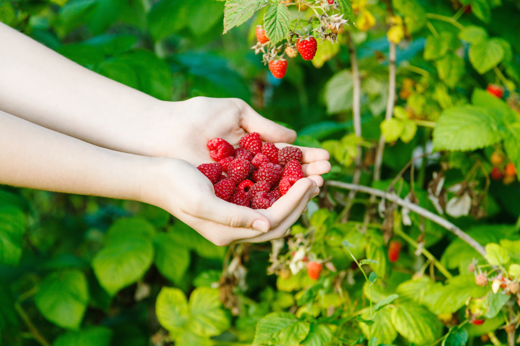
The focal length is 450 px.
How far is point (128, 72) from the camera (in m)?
0.456
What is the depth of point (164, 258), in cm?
48.5
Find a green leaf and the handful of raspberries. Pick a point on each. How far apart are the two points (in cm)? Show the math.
Green leaf: at (124, 254), depth ≈ 46.6 cm
Handful of raspberries: at (252, 170), depth ≈ 42.6 cm
Offset across the image ≈ 15.9 cm
Depth offset = 46.6 - 42.6 = 4.0 cm
Total distance = sqrt(offset across the image^2 + depth offset^2) = sqrt(15.9^2 + 4.0^2) = 16.4 cm
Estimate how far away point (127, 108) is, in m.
0.412
